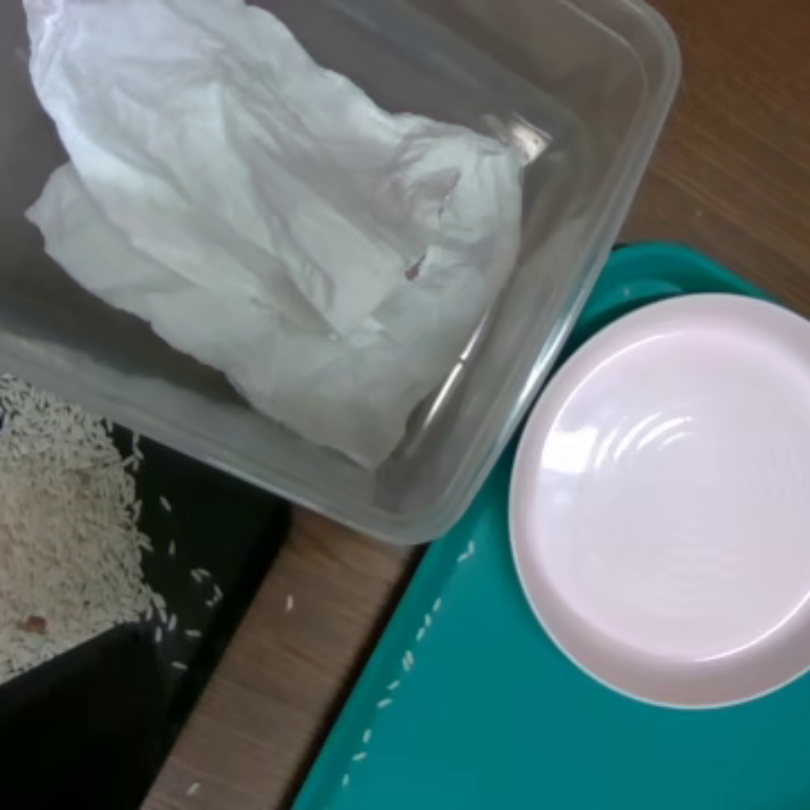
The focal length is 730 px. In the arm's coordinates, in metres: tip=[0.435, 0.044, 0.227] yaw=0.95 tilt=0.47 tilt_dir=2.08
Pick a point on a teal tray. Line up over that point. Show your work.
Teal tray: at (475, 727)
Where the gripper would land: (418, 501)
Gap right in the picture ≈ 0.034 m
Gap up in the picture ≈ -0.120 m
Picture right, in the arm's axes = (cos(yaw), sin(yaw)) = (cos(0.95), sin(0.95)) = (0.582, 0.813)
Picture up, in the arm's axes = (-sin(yaw), cos(yaw)) = (-0.813, 0.582)
Move = gap right * picture right + gap up * picture up = 0.034 * (0.582, 0.813) + (-0.120) * (-0.813, 0.582) = (0.117, -0.042) m
New position = tip + move = (0.435, 0.044) + (0.117, -0.042) = (0.552, 0.002) m
Distance to move = sqrt(0.117^2 + (-0.042)^2) = 0.124 m
Already lined up (within 0.02 m)? 0.124 >= 0.02, so no
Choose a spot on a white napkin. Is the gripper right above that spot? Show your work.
White napkin: at (280, 217)
Where the gripper would land: (418, 501)
Gap right in the picture ≈ -0.046 m
Gap up in the picture ≈ 0.093 m
Picture right, in the arm's axes = (cos(yaw), sin(yaw)) = (cos(0.95), sin(0.95)) = (0.582, 0.813)
Picture up, in the arm's axes = (-sin(yaw), cos(yaw)) = (-0.813, 0.582)
Move = gap right * picture right + gap up * picture up = -0.046 * (0.582, 0.813) + 0.093 * (-0.813, 0.582) = (-0.102, 0.017) m
New position = tip + move = (0.435, 0.044) + (-0.102, 0.017) = (0.333, 0.061) m
Distance to move = sqrt((-0.102)^2 + 0.017^2) = 0.103 m
Lined up (within 0.02 m)? 0.103 >= 0.02, so no
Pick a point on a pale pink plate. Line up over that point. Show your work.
Pale pink plate: at (705, 496)
Where the gripper would land: (418, 501)
Gap right in the picture ≈ 0.142 m
Gap up in the picture ≈ -0.014 m
Picture right, in the arm's axes = (cos(yaw), sin(yaw)) = (cos(0.95), sin(0.95)) = (0.582, 0.813)
Picture up, in the arm's axes = (-sin(yaw), cos(yaw)) = (-0.813, 0.582)
Move = gap right * picture right + gap up * picture up = 0.142 * (0.582, 0.813) + (-0.014) * (-0.813, 0.582) = (0.094, 0.107) m
New position = tip + move = (0.435, 0.044) + (0.094, 0.107) = (0.529, 0.151) m
Distance to move = sqrt(0.094^2 + 0.107^2) = 0.142 m
Already lined up (within 0.02 m)? 0.142 >= 0.02, so no
